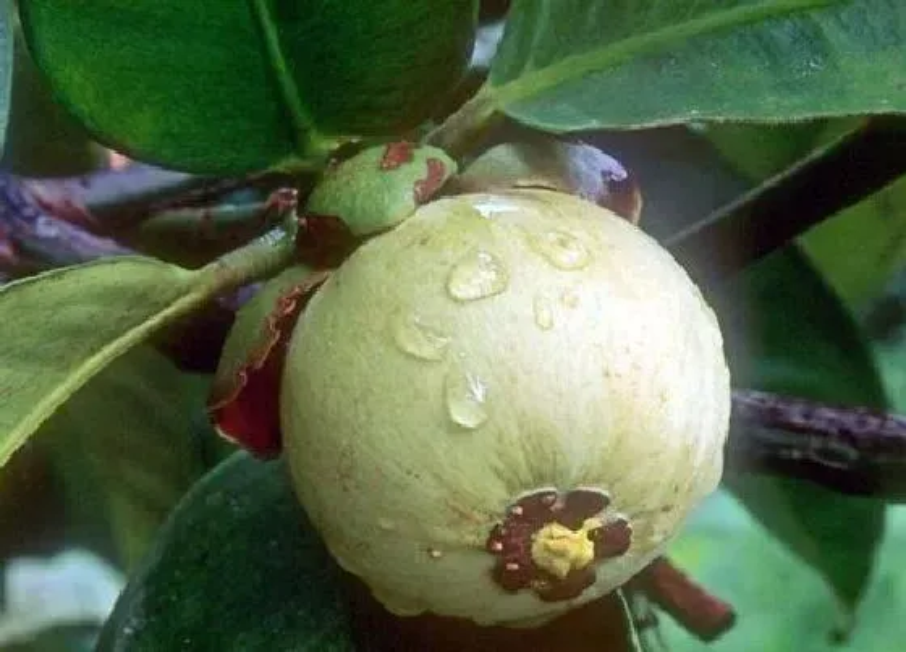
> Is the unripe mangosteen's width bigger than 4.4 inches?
No.
